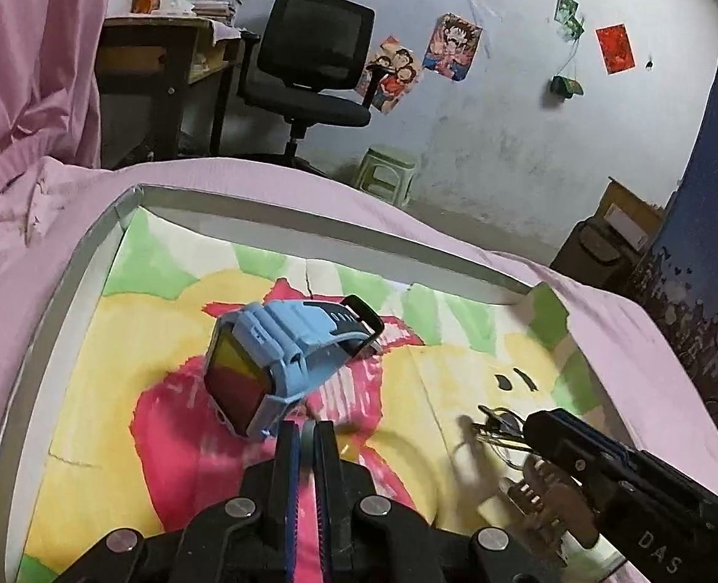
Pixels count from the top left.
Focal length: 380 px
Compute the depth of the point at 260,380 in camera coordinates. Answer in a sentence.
By my estimate, the point at 260,380 is 11.9 cm from the camera.
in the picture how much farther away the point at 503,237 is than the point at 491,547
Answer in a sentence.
Measured from the camera, the point at 503,237 sits behind the point at 491,547 by 239.1 cm.
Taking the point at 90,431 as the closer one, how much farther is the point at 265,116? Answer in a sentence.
Taking the point at 90,431 as the reference, the point at 265,116 is farther away by 162.9 cm.
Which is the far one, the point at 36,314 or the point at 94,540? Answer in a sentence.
Looking at the point at 36,314 and the point at 94,540, the one further back is the point at 36,314.
